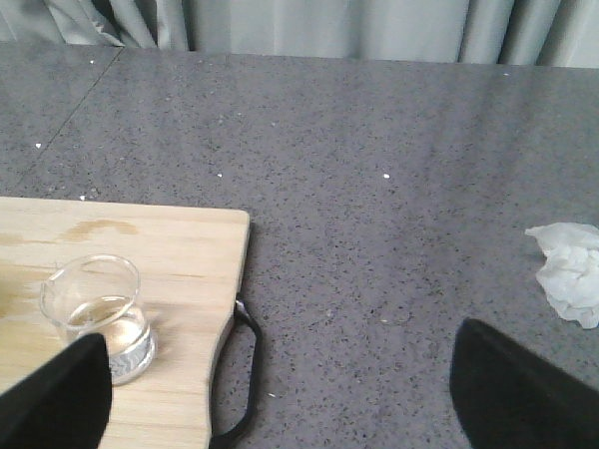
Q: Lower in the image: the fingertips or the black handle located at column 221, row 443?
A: the black handle located at column 221, row 443
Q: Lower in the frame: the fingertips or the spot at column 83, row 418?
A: the spot at column 83, row 418
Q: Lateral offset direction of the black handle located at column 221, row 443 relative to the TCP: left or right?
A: left
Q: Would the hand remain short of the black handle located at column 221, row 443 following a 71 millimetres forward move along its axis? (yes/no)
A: yes
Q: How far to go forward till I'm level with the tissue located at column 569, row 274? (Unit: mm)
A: 207
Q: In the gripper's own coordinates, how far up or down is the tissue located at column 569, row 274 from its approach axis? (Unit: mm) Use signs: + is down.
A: 79
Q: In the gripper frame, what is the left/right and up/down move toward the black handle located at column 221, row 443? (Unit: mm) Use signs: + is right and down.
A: -32, 125
